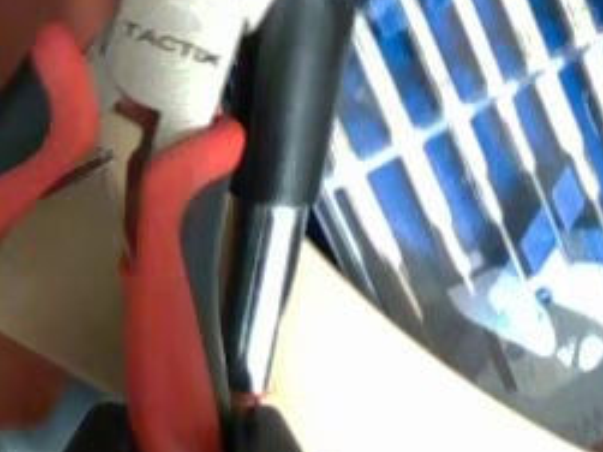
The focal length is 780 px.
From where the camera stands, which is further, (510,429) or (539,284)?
(539,284)

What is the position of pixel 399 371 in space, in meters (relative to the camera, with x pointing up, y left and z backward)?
(-0.019, -0.013, -0.109)

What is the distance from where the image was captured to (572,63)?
149mm

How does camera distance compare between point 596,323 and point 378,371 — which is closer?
point 378,371

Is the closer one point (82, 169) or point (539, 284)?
point (82, 169)

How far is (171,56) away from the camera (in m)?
0.080

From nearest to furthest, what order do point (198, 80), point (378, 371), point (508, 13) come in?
point (198, 80), point (378, 371), point (508, 13)

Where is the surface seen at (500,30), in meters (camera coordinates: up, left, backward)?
(0.035, -0.035, -0.143)

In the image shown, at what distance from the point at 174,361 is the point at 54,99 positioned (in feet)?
0.099

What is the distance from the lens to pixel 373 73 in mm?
135

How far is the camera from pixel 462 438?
0.112 metres

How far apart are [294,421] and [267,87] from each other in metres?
0.046

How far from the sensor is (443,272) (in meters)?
0.145

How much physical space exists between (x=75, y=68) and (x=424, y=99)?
7.6 cm

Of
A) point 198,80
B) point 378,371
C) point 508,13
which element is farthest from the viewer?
point 508,13

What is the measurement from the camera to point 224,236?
8.8 centimetres

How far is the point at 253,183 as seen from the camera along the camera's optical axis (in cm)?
8.6

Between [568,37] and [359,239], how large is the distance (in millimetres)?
54

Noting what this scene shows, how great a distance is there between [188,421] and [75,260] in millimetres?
25

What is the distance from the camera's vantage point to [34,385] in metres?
0.099

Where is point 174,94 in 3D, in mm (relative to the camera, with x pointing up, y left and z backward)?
(14, 14, -81)

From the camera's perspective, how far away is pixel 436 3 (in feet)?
0.453
